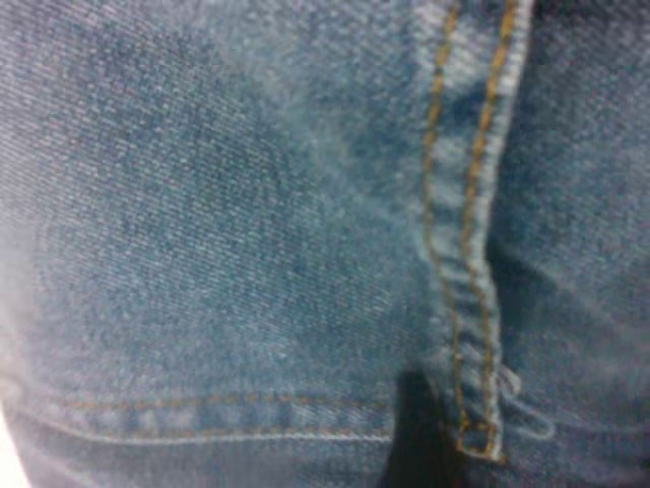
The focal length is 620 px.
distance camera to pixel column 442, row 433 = 101 millimeters
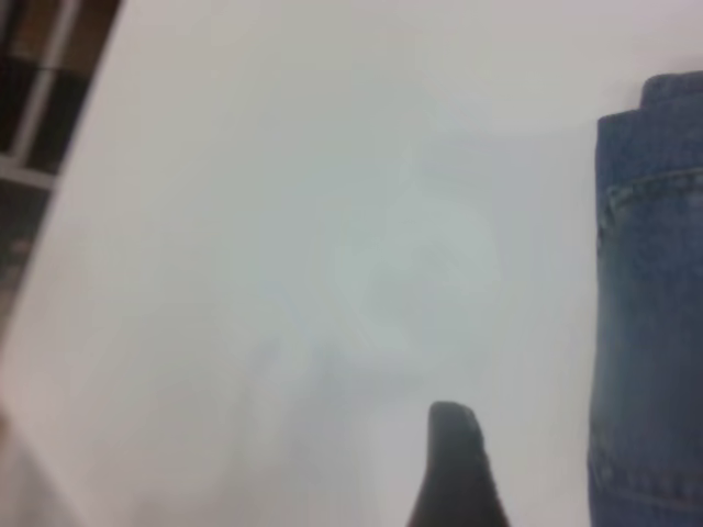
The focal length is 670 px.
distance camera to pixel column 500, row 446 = 316 millimeters
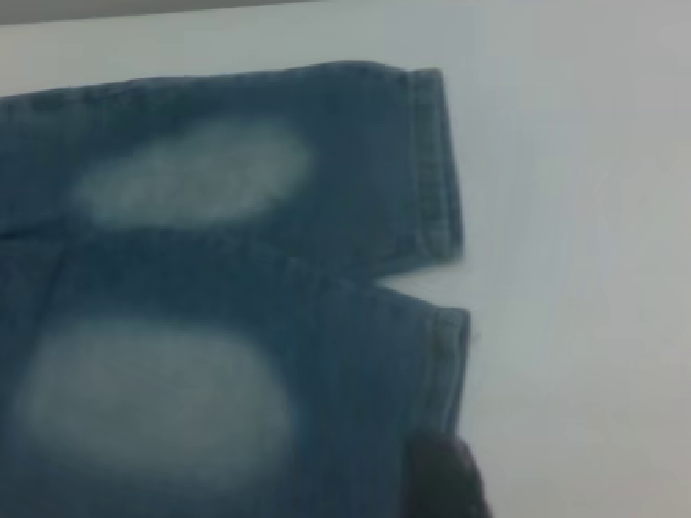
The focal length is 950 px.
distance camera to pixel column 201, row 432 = 504 millimeters
